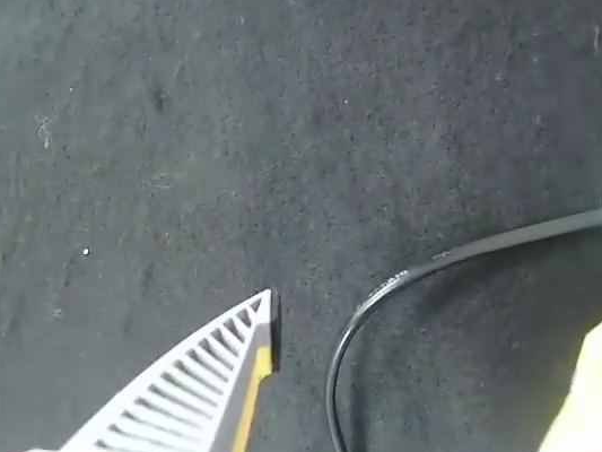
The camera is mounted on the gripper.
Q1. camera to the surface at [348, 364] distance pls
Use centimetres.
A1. I'd estimate 16.7 centimetres.

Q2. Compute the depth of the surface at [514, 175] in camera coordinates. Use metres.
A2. Close to 0.152 metres.

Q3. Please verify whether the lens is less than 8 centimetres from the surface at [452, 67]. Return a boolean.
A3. false

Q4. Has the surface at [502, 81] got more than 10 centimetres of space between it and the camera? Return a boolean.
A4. true

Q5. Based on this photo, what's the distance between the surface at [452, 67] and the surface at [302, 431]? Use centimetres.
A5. Roughly 12.8 centimetres.

